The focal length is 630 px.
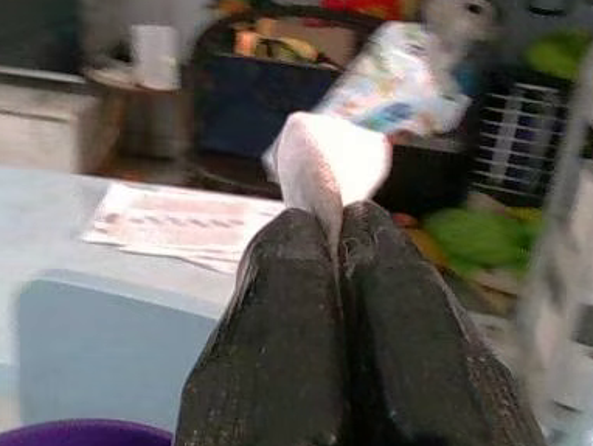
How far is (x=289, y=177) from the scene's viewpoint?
0.344 feet

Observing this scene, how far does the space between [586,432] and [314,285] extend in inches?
42.32

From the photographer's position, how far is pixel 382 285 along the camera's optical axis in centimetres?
7.1

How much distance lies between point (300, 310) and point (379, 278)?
11 millimetres

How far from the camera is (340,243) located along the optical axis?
8.5 cm

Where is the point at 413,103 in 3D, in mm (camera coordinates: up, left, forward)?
(241, -235, 1266)

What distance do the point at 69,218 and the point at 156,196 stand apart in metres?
0.161

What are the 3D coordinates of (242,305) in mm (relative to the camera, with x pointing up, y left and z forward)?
(-9, 6, 69)

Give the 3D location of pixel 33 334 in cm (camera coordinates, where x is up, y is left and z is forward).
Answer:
(-10.6, 25.0, 59.7)

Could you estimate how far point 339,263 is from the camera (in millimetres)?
81

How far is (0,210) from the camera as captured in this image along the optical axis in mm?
1017

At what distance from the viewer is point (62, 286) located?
57.4 centimetres

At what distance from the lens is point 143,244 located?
0.977 m

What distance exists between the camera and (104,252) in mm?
948

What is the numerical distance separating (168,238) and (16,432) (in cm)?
55.4

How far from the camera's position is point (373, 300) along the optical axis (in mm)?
70
